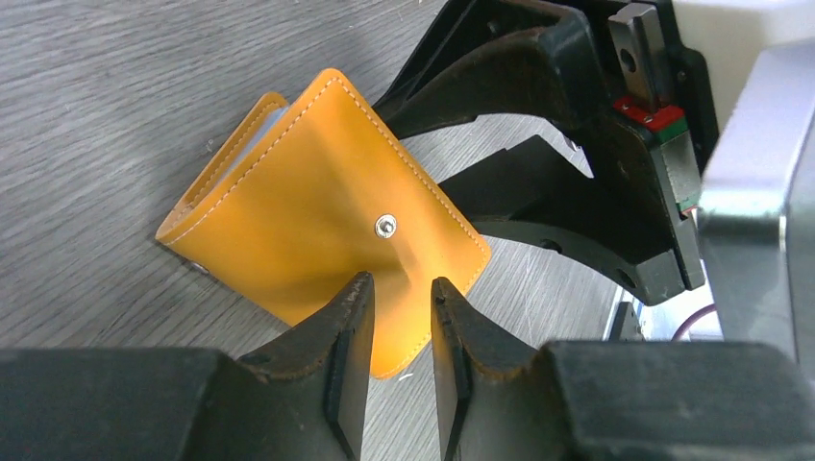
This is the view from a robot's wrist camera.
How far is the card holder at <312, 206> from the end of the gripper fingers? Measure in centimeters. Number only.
4.2
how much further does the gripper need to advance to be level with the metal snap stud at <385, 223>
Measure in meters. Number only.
0.014
